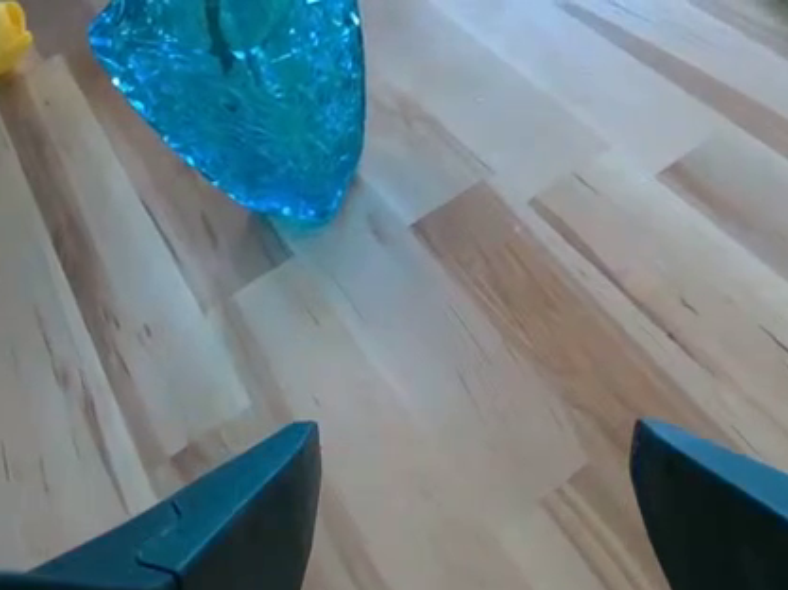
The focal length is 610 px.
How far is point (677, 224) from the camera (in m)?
0.233
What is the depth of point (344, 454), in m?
0.209
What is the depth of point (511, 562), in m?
0.185
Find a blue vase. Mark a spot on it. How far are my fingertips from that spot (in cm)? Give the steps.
Where the fingertips would meet: at (487, 447), depth ≈ 10.9 cm
Blue vase: at (240, 99), depth ≈ 19.8 cm
Forward = object depth − fingertip depth = 19.8 − 10.9 = 8.9 cm
Right of the fingertips ≈ -7.1 cm
Down from the fingertips ≈ -9.8 cm
Distance = √(forward² + right² + down²) = √(8.9² + (-7.1)² + (-9.8)²) = 15.0 cm
